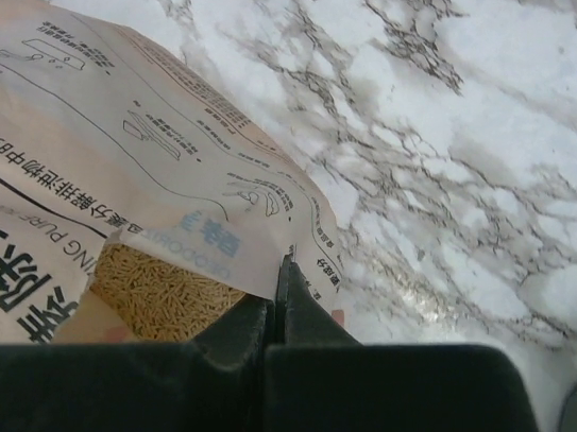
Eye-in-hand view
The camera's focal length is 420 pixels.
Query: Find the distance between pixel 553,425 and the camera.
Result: 28 centimetres.
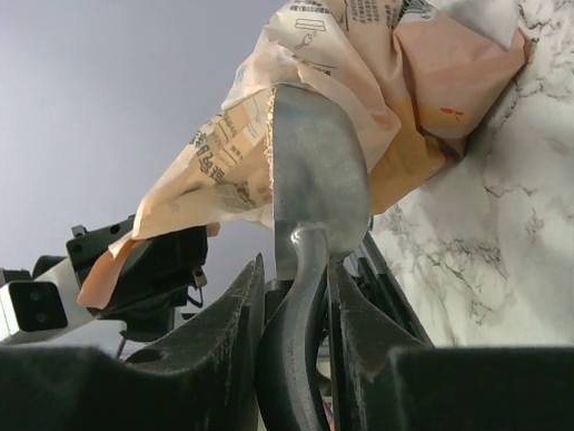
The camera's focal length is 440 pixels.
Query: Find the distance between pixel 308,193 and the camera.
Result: 16 centimetres.
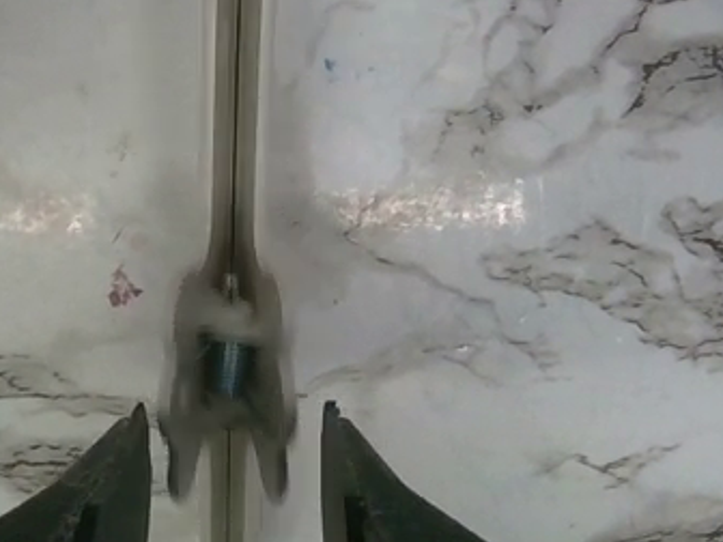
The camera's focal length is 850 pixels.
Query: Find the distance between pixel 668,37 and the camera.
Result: 18 centimetres.
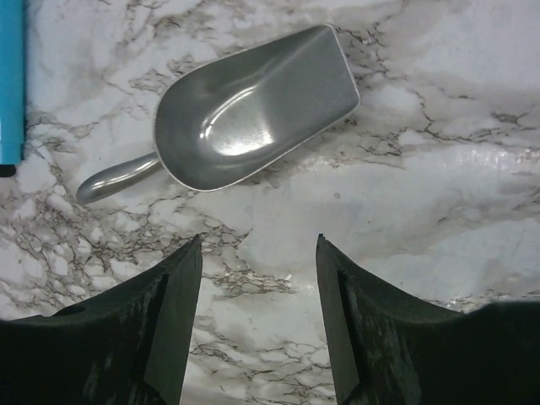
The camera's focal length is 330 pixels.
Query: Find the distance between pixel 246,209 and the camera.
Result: 26 centimetres.
